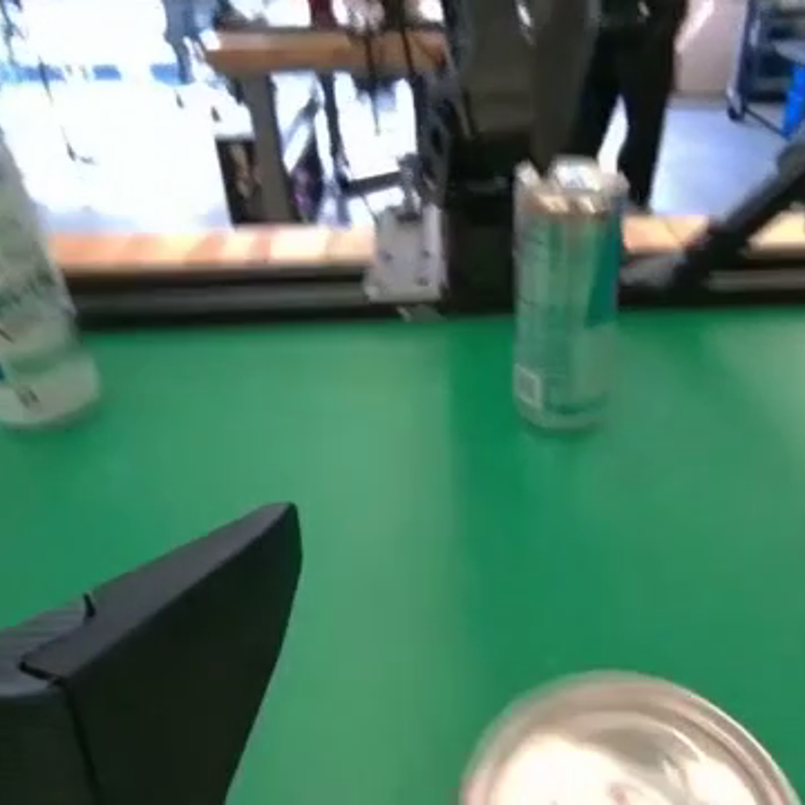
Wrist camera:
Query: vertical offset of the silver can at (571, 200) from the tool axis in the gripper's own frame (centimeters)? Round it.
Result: It's 3 cm up in the gripper's frame.
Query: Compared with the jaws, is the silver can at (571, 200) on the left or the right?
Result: I'd say right.
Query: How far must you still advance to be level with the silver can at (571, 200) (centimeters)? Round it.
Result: 25 cm or so.
